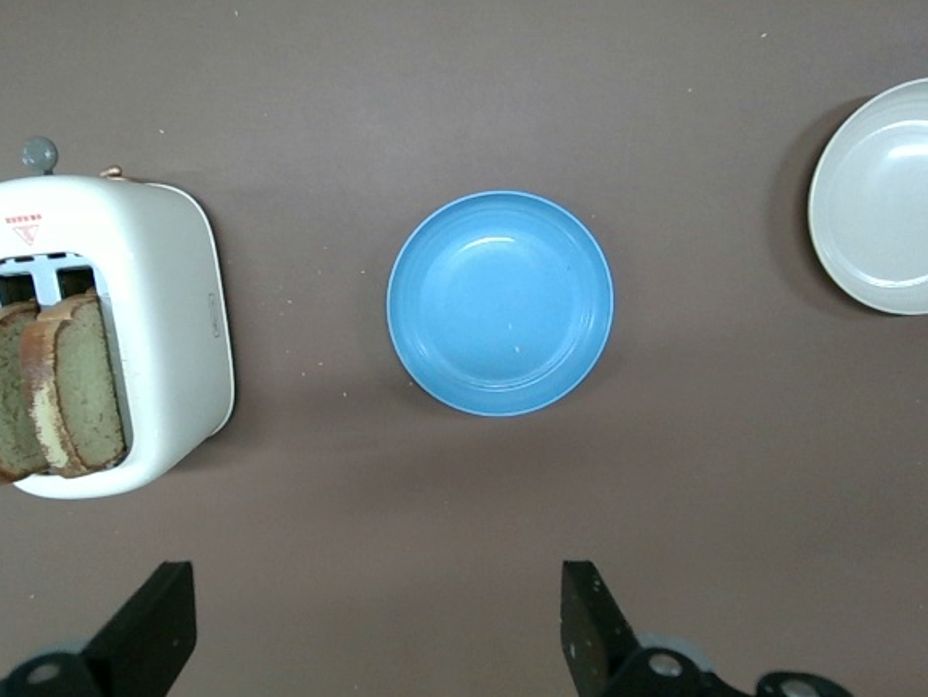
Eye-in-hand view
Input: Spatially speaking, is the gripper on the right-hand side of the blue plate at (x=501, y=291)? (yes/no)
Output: No
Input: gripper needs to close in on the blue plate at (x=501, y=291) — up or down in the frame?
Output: Up
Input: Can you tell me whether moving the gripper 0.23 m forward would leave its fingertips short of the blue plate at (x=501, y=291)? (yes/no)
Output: Yes
